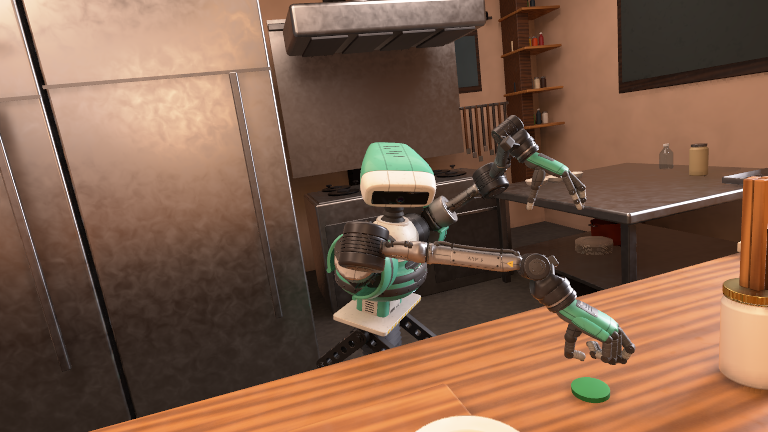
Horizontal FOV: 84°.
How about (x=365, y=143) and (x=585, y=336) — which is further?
(x=365, y=143)

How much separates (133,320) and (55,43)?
50.80 inches

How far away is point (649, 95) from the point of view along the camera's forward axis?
3.866 meters

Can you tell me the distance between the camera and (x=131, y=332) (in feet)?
6.829

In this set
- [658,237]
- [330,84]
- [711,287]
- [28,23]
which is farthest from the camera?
[330,84]

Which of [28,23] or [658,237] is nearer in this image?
[28,23]

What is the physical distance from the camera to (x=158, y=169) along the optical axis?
200.7 centimetres

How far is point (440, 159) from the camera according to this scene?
5.068 m

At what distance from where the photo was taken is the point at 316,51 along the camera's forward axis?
356.4cm

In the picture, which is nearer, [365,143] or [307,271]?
[365,143]

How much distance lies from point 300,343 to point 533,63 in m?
4.515

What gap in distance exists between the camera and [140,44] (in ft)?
6.263

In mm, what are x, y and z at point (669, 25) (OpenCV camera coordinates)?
(2380, -1588, 3534)

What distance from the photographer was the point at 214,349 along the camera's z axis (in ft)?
7.256

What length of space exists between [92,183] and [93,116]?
11.85 inches

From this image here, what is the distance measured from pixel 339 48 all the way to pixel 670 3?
2.767 metres

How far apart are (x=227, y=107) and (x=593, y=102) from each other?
3.917 m

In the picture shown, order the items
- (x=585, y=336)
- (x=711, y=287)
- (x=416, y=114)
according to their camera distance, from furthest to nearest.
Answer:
(x=416, y=114)
(x=711, y=287)
(x=585, y=336)

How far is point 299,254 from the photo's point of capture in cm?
226.6

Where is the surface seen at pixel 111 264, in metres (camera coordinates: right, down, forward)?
(-1.292, 0.230, 2.010)

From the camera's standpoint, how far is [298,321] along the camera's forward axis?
232.1 cm

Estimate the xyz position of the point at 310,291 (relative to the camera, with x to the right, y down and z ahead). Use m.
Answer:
(-0.720, 0.740, 4.153)

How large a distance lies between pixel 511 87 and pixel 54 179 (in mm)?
4470
